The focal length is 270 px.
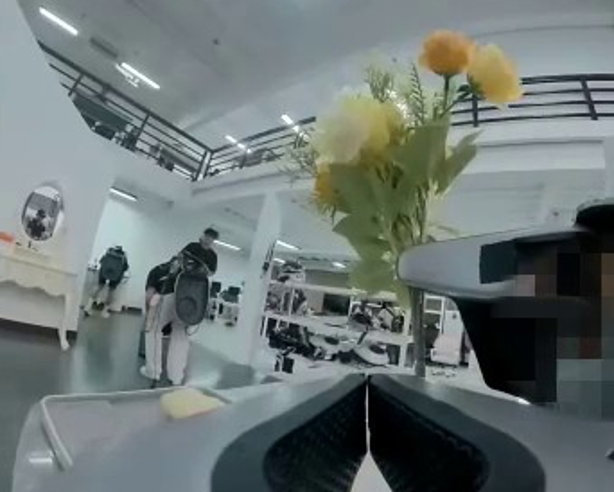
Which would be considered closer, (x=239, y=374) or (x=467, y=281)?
(x=467, y=281)

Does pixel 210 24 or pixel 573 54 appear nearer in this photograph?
pixel 573 54

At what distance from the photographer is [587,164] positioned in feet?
4.850

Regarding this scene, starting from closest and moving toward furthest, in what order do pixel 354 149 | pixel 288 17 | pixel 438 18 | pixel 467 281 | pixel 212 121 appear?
pixel 467 281, pixel 354 149, pixel 438 18, pixel 288 17, pixel 212 121

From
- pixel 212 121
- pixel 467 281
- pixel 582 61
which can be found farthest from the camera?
pixel 212 121

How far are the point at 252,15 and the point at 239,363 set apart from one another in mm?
5862

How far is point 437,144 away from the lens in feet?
0.523

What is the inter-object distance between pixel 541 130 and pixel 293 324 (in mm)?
3326

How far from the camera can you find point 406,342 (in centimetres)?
222.6

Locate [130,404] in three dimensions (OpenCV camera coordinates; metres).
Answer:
(-0.287, 0.244, 0.372)

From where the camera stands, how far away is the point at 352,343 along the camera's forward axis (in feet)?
8.560

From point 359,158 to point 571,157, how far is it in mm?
2681

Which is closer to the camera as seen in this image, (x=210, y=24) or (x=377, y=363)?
(x=377, y=363)

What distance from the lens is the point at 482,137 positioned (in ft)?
6.782

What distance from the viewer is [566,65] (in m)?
2.161

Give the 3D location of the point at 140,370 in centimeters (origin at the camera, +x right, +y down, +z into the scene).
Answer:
(-166.7, 120.0, 243.6)

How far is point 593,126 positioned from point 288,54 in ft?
16.862

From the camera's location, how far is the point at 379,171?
0.188 metres

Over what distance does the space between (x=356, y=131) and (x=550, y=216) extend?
423.8 centimetres

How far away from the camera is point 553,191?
2.177 metres

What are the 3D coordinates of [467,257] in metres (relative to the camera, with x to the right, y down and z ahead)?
(0.088, 0.007, 0.133)

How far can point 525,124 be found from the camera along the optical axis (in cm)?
183.4

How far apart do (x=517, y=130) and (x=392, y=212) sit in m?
2.670
